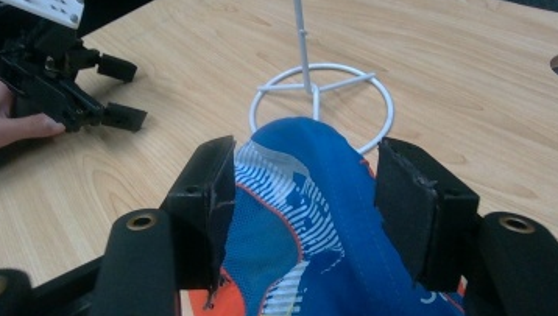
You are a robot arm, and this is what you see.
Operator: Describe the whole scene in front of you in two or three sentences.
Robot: My black gripper fingers are on either side of a blue fabric item with white and orange patterning, above a light wood-grain table. Beyond it is a white wire stand with a round base. At the left, part of a hand is visible beside another black gripper-like device.
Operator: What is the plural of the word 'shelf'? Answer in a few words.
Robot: Shelves
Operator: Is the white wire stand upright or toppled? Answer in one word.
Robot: Upright
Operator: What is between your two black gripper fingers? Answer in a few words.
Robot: A blue patterned fabric item
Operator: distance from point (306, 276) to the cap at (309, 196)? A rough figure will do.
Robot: ~61 millimeters
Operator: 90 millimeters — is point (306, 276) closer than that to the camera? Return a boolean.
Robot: false
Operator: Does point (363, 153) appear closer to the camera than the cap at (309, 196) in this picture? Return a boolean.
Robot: false
